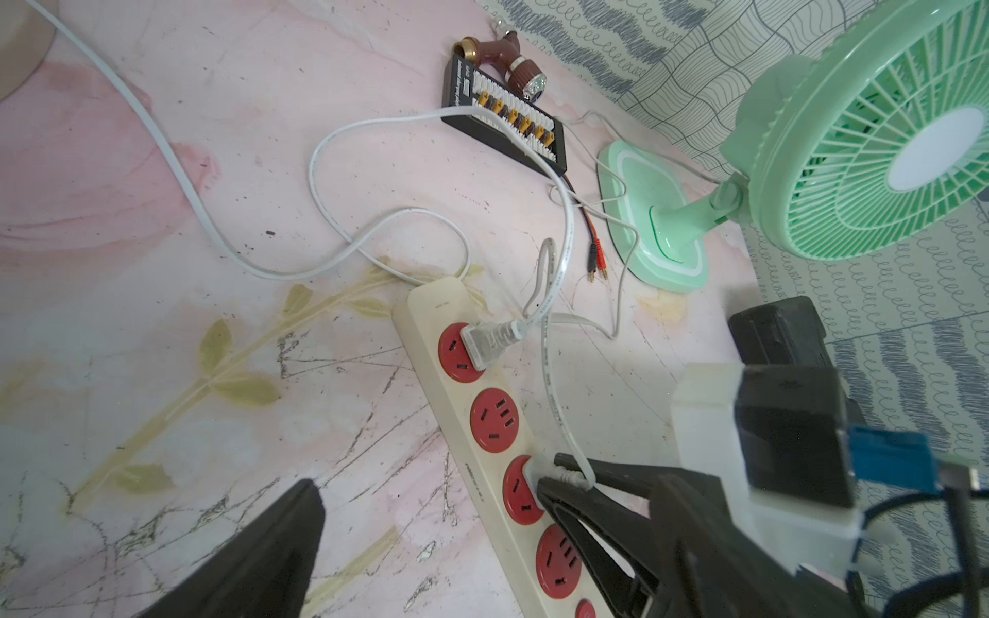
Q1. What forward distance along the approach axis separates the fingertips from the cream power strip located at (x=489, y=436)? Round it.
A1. Around 4 in to go.

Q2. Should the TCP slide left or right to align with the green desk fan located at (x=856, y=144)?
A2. Should be right.

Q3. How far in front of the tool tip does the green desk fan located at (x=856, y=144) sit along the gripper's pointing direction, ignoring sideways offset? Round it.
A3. 9 in forward.

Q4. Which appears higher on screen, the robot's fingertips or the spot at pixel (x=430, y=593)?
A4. The robot's fingertips are higher in the picture.

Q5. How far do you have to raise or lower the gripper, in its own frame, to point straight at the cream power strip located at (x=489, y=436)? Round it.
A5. Move 3 in down.

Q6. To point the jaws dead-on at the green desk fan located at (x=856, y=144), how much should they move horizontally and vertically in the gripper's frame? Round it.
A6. It's 11 in right and 3 in up in the gripper's frame.

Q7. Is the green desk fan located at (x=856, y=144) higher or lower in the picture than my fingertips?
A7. The green desk fan located at (x=856, y=144) is higher in the picture.

